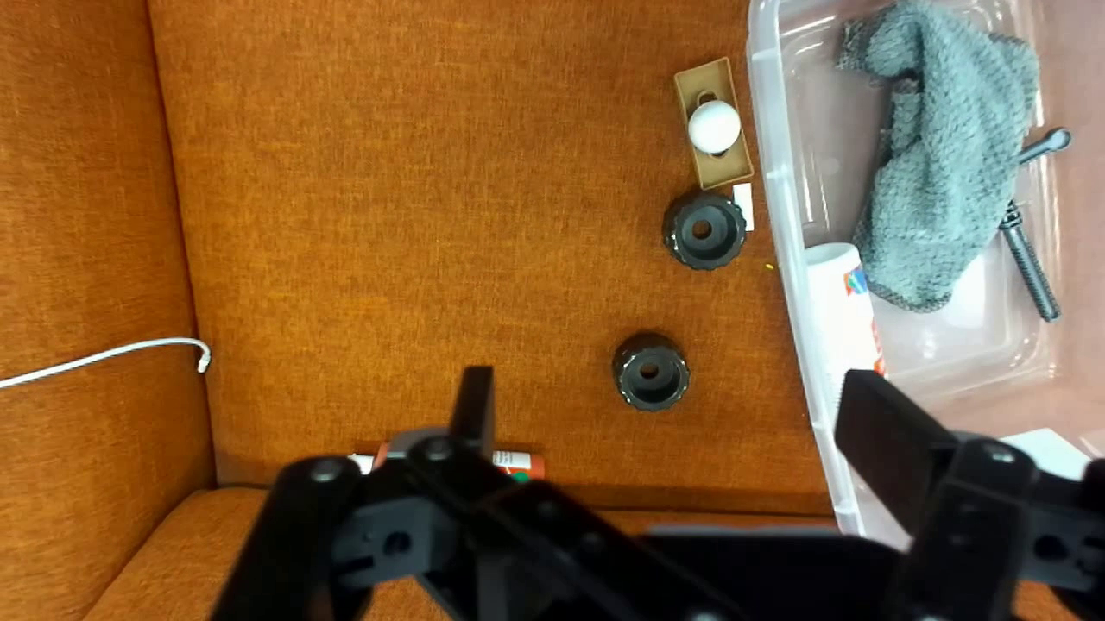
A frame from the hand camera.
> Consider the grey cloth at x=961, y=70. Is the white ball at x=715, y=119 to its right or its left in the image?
left
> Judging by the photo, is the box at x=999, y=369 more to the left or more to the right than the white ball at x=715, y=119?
right
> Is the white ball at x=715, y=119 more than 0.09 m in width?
no
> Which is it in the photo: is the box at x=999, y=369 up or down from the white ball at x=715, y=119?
down
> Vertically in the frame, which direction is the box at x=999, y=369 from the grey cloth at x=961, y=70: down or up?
down
